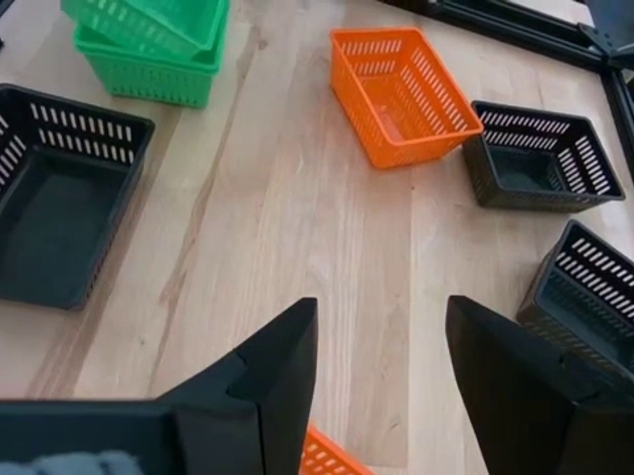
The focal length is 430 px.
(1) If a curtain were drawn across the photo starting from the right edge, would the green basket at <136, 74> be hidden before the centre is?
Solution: no
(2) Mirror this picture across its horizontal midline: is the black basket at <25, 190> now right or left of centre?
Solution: left
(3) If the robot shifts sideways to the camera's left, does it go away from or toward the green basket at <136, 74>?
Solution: toward
